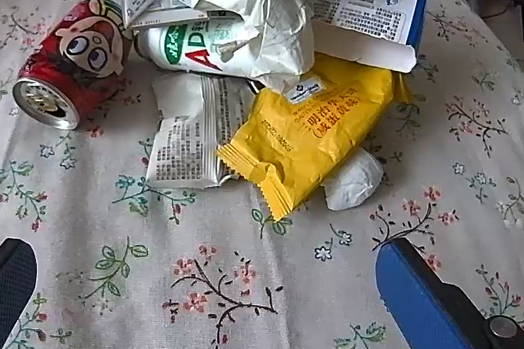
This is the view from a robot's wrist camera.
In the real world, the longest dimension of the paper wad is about 3.8 cm.
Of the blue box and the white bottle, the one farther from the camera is the white bottle.
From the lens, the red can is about 21.7 cm away.
